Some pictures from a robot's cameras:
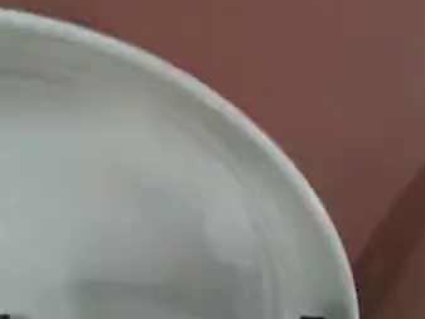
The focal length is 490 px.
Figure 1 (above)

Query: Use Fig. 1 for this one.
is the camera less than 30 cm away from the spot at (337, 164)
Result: yes
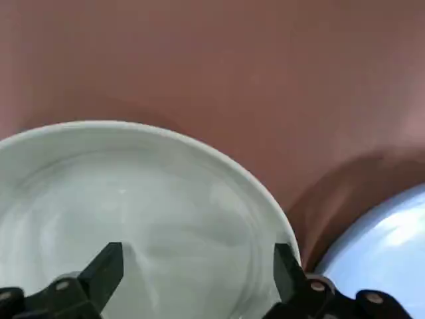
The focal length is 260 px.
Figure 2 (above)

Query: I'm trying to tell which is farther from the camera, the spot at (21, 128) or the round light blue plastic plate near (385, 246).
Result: round light blue plastic plate near (385, 246)
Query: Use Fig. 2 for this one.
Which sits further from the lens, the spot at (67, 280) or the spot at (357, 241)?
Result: spot at (357, 241)
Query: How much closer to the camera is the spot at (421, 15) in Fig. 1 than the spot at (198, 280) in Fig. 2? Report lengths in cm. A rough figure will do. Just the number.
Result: 3
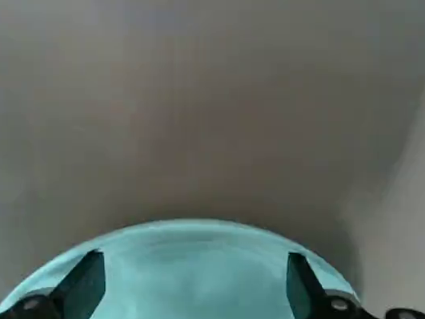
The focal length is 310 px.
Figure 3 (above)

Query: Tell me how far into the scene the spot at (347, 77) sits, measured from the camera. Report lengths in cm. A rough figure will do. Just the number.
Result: 13
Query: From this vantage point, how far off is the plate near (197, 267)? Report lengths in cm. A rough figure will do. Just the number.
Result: 16
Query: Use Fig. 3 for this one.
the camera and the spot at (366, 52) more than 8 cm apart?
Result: yes
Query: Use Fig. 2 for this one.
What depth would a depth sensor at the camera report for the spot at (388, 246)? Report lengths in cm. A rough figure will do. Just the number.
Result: 17
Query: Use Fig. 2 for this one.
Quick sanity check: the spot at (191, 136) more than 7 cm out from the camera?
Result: yes
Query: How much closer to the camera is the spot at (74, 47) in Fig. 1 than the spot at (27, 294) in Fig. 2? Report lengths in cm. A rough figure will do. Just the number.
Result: 3
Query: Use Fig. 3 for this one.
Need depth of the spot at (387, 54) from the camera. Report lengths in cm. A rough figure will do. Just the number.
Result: 13
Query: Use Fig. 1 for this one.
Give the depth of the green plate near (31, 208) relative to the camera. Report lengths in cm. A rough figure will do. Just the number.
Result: 14
